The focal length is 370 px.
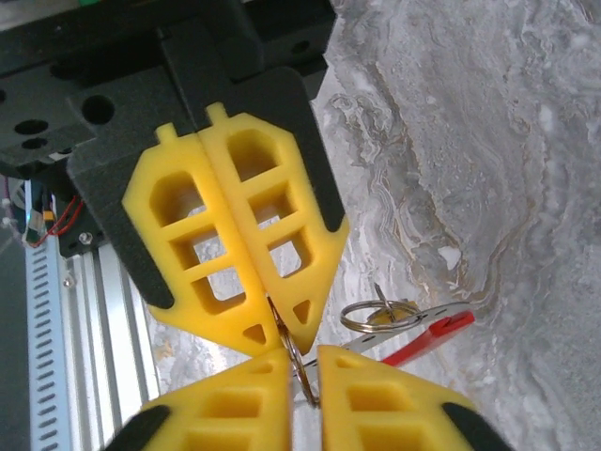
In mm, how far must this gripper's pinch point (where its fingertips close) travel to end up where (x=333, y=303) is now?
245

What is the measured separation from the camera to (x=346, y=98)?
424 mm

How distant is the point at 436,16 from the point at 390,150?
8.00 inches

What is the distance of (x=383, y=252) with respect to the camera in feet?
1.129

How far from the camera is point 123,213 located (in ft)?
0.250

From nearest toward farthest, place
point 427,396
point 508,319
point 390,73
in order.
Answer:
point 427,396 → point 508,319 → point 390,73

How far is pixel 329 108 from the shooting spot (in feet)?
1.388

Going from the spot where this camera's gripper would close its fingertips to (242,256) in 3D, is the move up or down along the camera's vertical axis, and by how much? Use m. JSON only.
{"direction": "up", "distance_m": 0.028}

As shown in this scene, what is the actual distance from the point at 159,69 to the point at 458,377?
0.307 meters

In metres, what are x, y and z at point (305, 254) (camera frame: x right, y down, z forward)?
(0.001, 0.007, 0.094)

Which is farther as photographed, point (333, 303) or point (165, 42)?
point (333, 303)

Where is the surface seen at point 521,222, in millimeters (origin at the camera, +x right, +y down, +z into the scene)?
(200, -3, 331)

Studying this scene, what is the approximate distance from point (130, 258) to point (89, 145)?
0.081 feet

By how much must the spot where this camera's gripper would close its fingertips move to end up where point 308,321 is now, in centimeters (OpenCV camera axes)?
(0.1, -1.1, 0.0)

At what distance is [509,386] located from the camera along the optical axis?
11.15 inches

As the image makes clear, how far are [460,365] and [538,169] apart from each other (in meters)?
0.201

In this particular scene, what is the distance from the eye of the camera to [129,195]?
7.6 cm

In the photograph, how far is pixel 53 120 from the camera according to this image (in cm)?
8.7

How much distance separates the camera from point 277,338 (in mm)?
91

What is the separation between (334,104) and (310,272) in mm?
368

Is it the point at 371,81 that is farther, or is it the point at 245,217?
the point at 371,81

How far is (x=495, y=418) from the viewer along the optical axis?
0.909 feet

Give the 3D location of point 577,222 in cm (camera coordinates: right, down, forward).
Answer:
(24.5, -0.3, 32.1)

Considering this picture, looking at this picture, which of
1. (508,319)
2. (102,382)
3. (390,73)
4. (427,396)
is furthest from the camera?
(390,73)

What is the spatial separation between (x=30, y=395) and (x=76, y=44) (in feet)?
1.352

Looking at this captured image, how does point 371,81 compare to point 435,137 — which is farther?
point 371,81

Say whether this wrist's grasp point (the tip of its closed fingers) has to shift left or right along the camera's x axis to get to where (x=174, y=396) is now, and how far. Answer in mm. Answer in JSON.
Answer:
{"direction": "left", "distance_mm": 25}
